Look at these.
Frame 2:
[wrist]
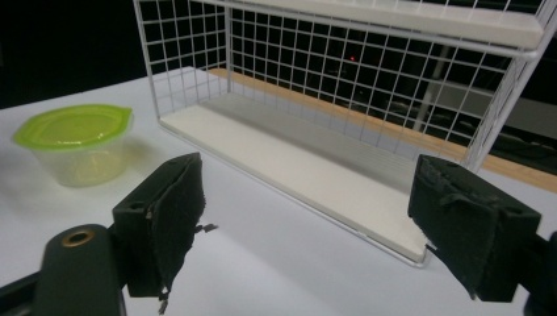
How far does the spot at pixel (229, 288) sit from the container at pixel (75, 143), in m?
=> 0.207 m
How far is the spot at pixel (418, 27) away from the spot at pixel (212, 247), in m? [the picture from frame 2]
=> 0.243 m
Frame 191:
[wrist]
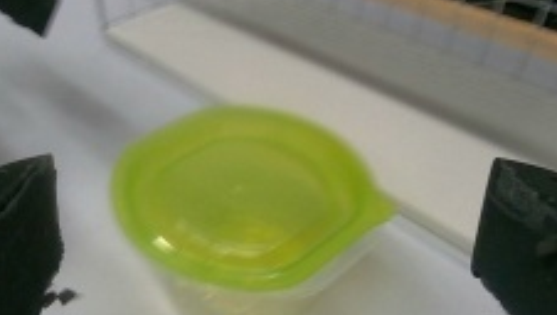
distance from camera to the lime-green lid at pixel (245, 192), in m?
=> 0.221 m
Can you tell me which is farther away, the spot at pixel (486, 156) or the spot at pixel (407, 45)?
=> The spot at pixel (407, 45)
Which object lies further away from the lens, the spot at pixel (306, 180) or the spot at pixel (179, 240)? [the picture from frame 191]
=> The spot at pixel (306, 180)
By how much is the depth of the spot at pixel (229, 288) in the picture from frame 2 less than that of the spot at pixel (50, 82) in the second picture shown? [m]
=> 0.150 m
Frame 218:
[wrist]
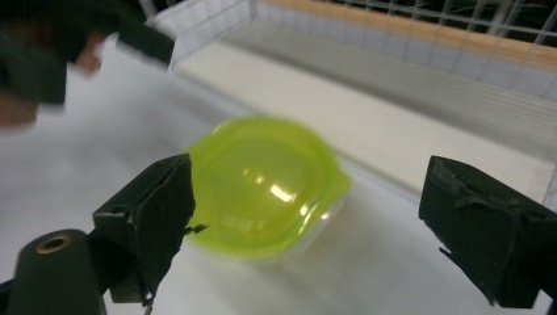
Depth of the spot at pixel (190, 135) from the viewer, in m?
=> 0.299 m
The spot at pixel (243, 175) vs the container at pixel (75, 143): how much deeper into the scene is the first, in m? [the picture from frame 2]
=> 0.074 m
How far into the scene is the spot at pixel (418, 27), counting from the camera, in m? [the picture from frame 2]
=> 0.194 m
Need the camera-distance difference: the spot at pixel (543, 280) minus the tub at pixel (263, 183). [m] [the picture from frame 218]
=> -0.114 m
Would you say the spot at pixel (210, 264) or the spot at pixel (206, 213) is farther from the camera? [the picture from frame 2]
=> The spot at pixel (206, 213)
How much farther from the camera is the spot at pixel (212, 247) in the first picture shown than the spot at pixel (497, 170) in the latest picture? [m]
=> 0.050 m
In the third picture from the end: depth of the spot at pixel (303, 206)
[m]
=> 0.313 m
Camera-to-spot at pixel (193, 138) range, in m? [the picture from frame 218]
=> 0.296 m
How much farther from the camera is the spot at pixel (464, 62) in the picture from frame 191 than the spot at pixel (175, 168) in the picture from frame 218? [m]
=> 0.318 m
